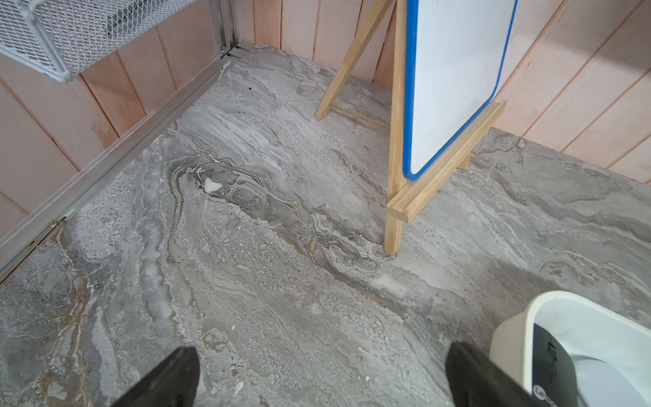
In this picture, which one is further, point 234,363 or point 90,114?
point 90,114

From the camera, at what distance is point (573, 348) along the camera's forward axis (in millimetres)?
258

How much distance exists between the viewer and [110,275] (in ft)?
0.80

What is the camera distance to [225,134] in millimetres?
353

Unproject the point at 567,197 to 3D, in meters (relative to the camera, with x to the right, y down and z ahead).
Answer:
(0.343, -0.008, 0.378)

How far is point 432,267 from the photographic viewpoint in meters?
0.29

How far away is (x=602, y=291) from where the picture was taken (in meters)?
0.31

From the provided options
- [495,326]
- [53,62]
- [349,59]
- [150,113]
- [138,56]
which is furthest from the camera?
[150,113]

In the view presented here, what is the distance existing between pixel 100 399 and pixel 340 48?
1.675 ft

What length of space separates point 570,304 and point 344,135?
0.965ft

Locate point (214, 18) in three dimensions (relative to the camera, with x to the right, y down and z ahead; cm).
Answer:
(-19.5, -30.4, 46.2)

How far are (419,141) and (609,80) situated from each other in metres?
0.36

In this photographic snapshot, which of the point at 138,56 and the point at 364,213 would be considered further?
the point at 138,56

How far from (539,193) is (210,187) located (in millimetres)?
439

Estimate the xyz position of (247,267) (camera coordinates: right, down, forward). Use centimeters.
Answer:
(-7.8, 6.0, 26.5)

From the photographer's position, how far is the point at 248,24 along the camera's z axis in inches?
19.23

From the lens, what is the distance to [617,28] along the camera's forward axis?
335mm

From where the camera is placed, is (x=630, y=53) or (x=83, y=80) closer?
(x=83, y=80)

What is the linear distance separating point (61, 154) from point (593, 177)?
0.73 m

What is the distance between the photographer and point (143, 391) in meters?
0.07

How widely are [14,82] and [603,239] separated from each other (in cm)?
69.1

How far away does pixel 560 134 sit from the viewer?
0.44 metres

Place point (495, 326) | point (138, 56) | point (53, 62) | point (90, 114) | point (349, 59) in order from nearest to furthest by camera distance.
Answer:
point (53, 62), point (495, 326), point (349, 59), point (90, 114), point (138, 56)
